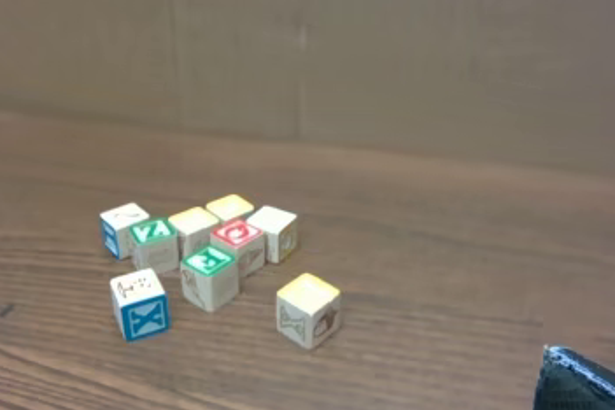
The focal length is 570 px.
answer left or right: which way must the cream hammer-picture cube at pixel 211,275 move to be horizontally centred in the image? right
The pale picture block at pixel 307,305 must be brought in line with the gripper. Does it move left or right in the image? left
